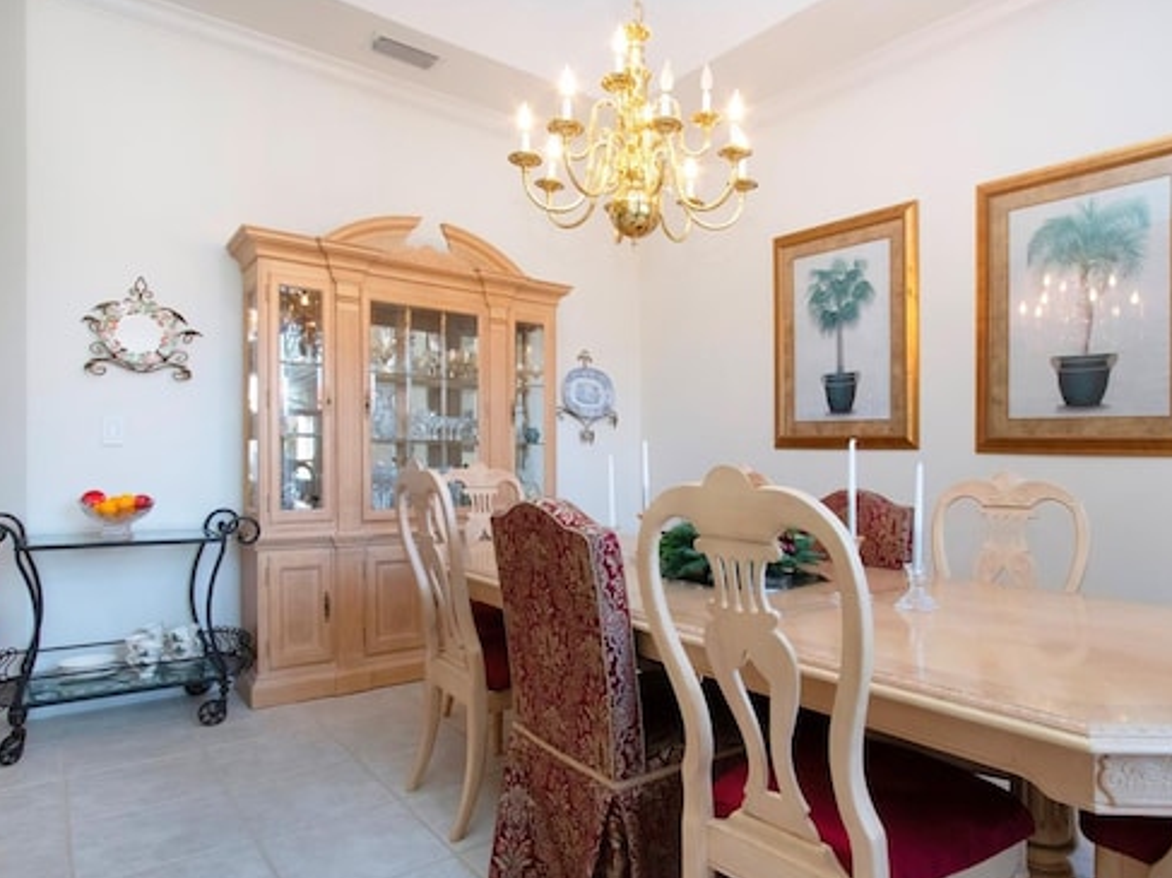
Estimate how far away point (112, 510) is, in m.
3.069
